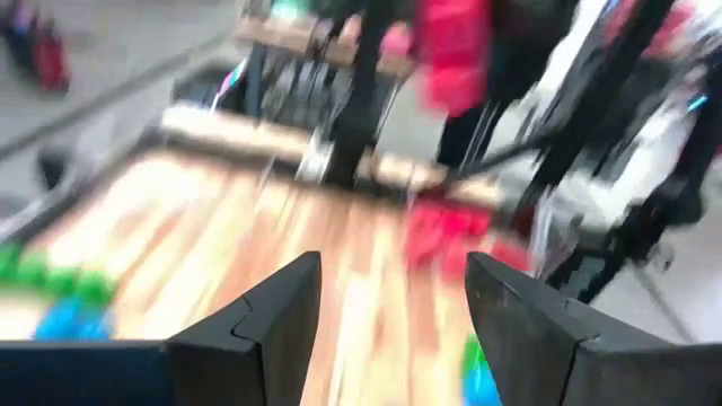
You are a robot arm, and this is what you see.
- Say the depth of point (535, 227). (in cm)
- 65.5 cm
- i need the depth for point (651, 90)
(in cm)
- 180.9 cm
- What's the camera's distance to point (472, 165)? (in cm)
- 66.0 cm
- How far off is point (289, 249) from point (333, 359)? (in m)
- 0.186 m
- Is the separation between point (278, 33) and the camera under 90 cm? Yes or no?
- no
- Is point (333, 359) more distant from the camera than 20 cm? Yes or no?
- yes
